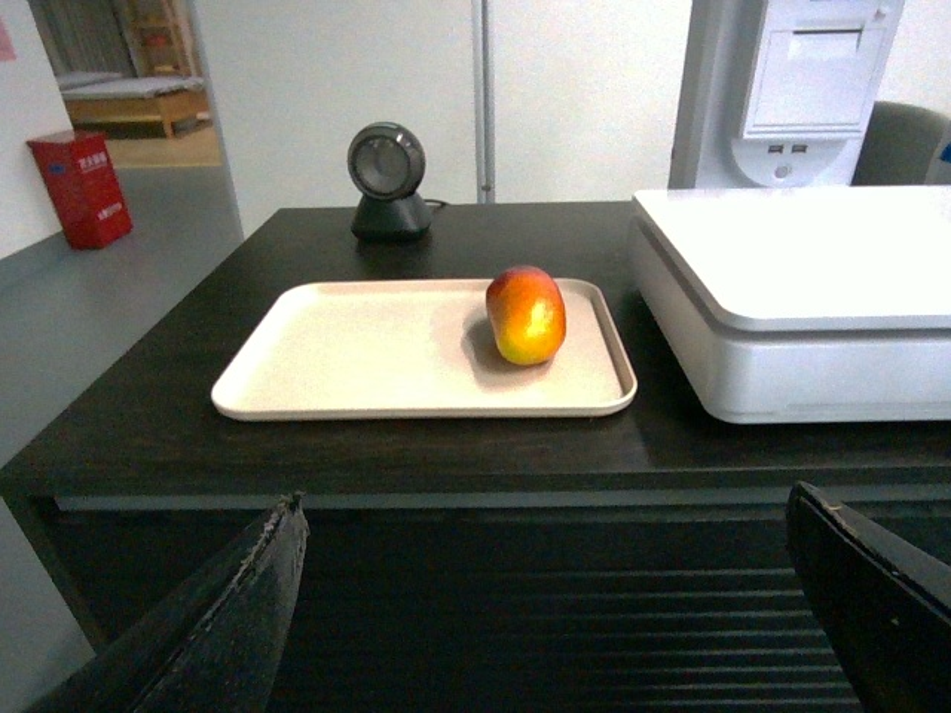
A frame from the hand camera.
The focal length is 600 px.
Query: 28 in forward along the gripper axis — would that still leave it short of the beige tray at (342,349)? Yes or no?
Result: No
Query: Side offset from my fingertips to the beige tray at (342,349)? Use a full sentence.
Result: The horizontal offset in the image from the tool tip to the beige tray at (342,349) is 5.0 in left.
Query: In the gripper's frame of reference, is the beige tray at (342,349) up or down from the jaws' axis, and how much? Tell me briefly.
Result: Go 6.6 in down.
